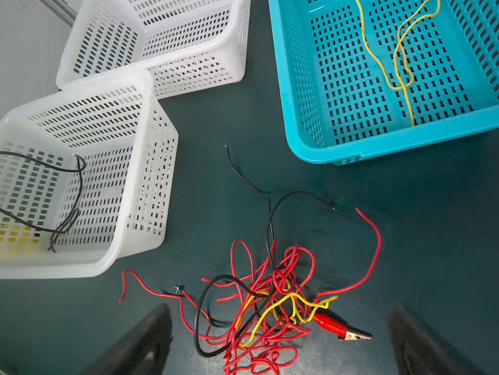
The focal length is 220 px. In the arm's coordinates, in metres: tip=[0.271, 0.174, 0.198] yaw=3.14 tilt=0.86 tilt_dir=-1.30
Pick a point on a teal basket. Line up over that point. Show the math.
Teal basket: pixel (494, 62)
Going straight down, the gripper lands at: (320, 292)
Offset right in the image ≈ 0.212 m
Offset up in the image ≈ 0.226 m
Image right, in the arm's axes = (cos(yaw), sin(yaw)) = (cos(3.14), sin(3.14)) = (-1.000, 0.002)
Image up, in the arm's axes = (-sin(yaw), cos(yaw)) = (-0.002, -1.000)
Move = offset right × image right + offset up × image up = 0.212 × (-1.000, 0.002) + 0.226 × (-0.002, -1.000) = (-0.212, -0.226) m
Goal = tip + move = (0.271, 0.174) + (-0.212, -0.226) = (0.059, -0.052) m
Length of the move = √((-0.212)² + (-0.226)²) = 0.310 m
Already lined up (within 0.02 m)? 0.310 ≥ 0.02, so no
